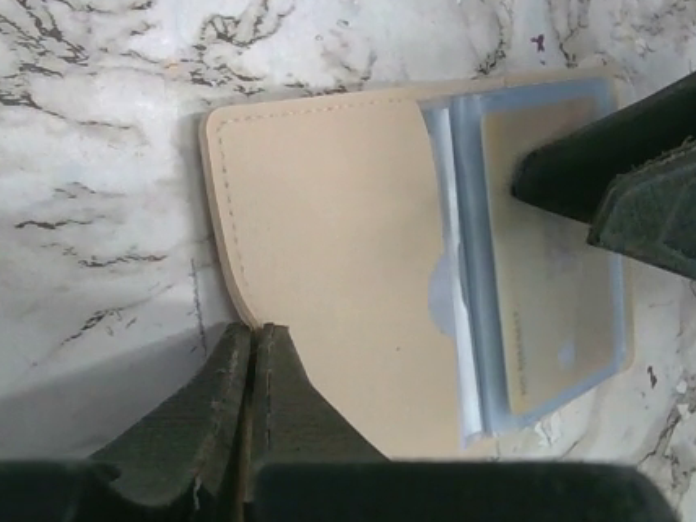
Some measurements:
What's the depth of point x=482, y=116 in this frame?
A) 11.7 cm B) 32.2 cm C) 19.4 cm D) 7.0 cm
C) 19.4 cm
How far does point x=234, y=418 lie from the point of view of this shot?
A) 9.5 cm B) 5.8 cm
A) 9.5 cm
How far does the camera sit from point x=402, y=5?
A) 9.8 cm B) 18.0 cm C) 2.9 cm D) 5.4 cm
B) 18.0 cm
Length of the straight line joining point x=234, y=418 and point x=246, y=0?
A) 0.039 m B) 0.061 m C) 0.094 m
C) 0.094 m
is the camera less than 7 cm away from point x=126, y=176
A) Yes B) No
B) No
